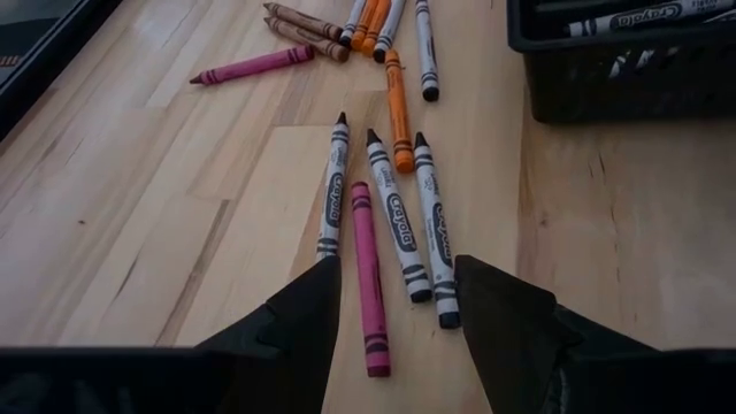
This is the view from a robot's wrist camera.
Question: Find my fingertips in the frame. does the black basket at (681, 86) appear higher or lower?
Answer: Higher.

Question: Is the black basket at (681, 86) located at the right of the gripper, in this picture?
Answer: Yep.

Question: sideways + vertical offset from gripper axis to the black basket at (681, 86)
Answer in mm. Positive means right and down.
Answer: (102, -52)

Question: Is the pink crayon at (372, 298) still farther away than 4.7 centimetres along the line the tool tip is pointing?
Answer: Nope.

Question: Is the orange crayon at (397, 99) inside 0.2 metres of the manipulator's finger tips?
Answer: Yep.

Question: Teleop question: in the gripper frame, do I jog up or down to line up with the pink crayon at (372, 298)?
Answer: down

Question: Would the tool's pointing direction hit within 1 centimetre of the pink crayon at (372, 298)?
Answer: Nope.

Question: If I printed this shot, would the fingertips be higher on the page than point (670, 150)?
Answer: Nope.

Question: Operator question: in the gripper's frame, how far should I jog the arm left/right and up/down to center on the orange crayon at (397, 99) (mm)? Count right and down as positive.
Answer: (3, -43)

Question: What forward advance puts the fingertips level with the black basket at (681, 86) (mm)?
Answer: 44

